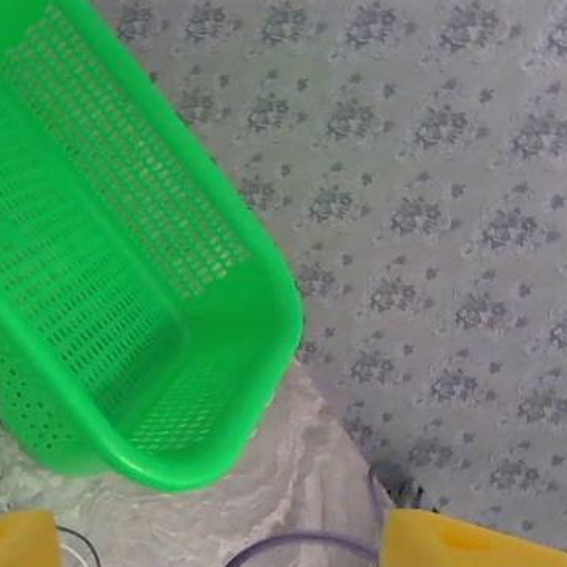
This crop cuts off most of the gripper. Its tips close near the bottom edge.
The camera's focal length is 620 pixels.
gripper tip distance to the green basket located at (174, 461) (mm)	223
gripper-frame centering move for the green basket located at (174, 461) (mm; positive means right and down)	-22, 130
